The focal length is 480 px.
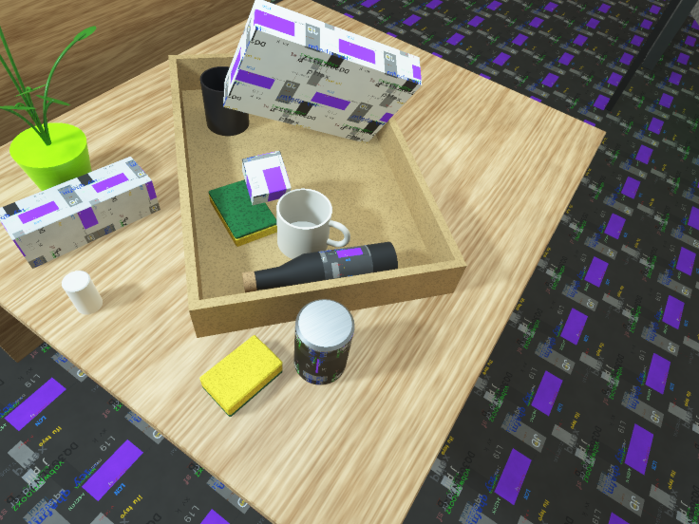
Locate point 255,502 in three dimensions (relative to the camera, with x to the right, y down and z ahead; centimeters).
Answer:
(-11.0, 28.2, 57.5)

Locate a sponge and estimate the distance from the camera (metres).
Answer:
(241, 375), 0.635 metres

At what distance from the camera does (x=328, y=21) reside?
49.90 inches

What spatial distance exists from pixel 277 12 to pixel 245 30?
0.215 ft

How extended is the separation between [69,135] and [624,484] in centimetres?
151.3

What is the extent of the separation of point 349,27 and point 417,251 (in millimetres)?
748

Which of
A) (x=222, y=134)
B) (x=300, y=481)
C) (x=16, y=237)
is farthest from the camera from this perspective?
(x=222, y=134)

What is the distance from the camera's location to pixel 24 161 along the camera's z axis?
72.8cm

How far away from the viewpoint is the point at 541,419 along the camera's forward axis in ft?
4.515

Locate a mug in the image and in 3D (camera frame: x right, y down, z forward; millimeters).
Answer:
(214, 104), at (-249, -290, 895)

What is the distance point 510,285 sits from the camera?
0.808 m

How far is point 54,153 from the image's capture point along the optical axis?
2.446 feet

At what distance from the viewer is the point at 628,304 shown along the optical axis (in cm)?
165.8

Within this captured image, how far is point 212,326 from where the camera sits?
67.6 centimetres

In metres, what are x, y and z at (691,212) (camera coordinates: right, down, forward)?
(1.425, -0.207, 1.984)

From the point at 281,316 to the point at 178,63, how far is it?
23.51 inches

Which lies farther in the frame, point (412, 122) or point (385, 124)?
point (412, 122)

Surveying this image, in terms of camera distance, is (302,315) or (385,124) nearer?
(302,315)

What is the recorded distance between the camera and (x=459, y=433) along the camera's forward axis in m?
1.327

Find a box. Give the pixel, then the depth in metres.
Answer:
[79, 211], 0.717 metres
